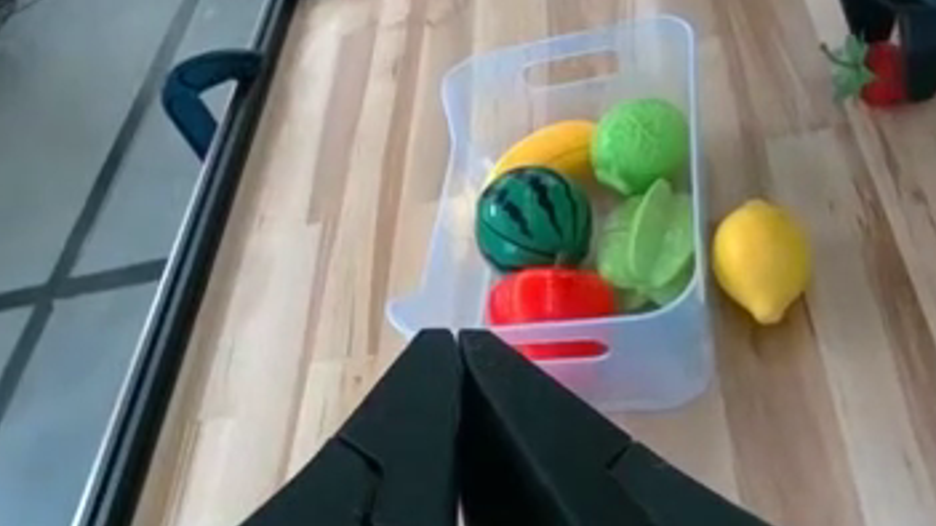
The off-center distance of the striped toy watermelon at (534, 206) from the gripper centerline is 6 centimeters right.
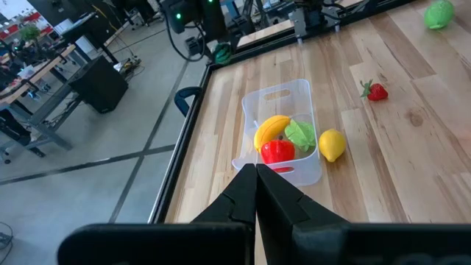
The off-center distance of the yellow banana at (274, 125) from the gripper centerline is 6 centimeters right.
